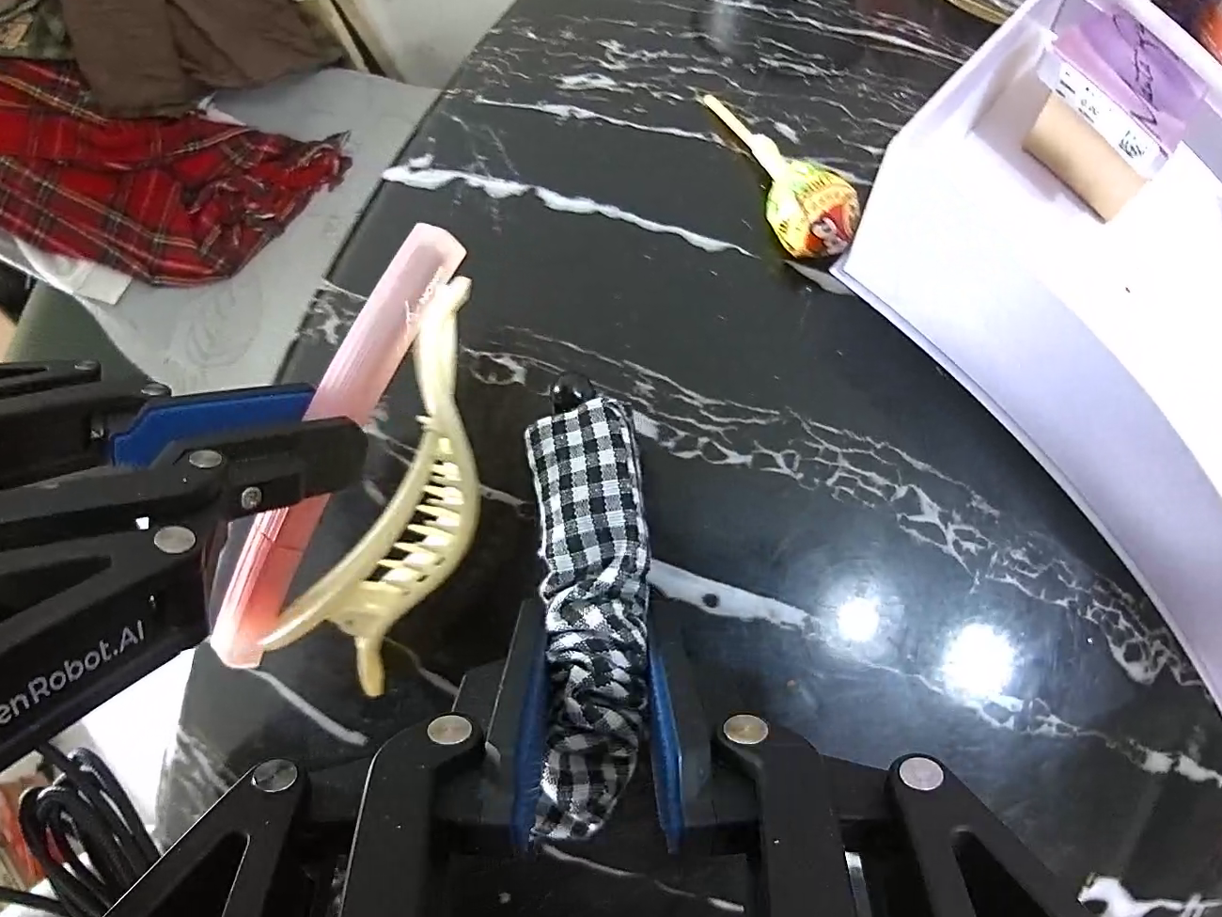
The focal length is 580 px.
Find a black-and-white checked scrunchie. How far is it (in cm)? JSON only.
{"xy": [586, 465], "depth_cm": 11.5}
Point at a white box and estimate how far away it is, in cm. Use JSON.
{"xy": [1087, 368], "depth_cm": 9.2}
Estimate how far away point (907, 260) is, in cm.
12.4
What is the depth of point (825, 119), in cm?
16.6
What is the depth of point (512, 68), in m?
0.196
